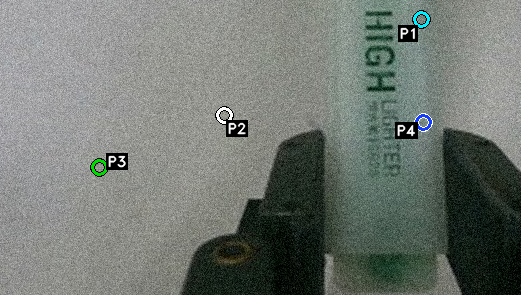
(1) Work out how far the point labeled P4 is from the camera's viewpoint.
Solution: It's 85 millimetres away.
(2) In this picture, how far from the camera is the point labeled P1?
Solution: 90 millimetres from the camera.
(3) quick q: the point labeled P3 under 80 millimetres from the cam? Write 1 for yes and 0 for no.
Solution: 0
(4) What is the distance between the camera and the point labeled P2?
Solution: Depth: 159 millimetres.
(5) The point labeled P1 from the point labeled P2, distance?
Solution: Around 81 millimetres, point to point.
